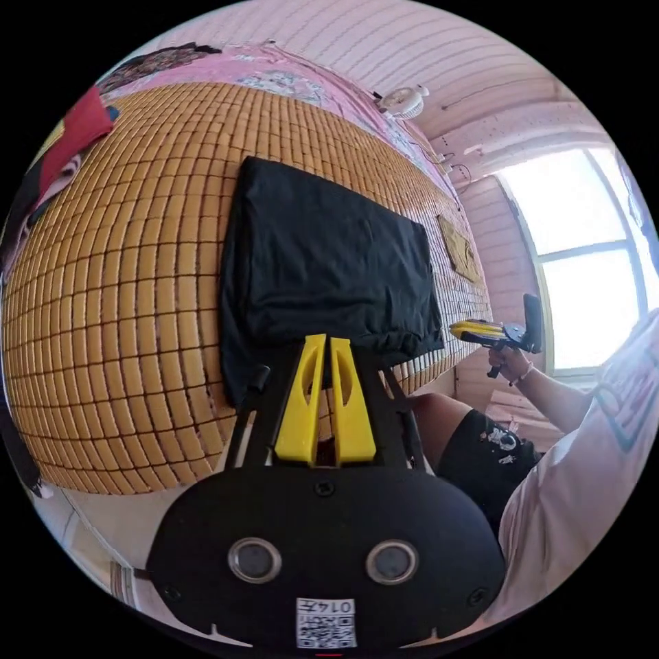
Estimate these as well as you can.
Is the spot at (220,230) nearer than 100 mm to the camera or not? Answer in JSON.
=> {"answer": false}
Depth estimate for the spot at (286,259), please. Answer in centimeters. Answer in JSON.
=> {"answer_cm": 26.9}
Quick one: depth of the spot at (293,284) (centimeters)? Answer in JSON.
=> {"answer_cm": 27.4}
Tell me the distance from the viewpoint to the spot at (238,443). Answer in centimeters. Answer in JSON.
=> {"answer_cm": 6.1}
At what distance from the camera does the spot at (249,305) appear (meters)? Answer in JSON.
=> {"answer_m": 0.234}
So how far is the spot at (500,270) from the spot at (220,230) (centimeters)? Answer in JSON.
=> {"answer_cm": 207.2}
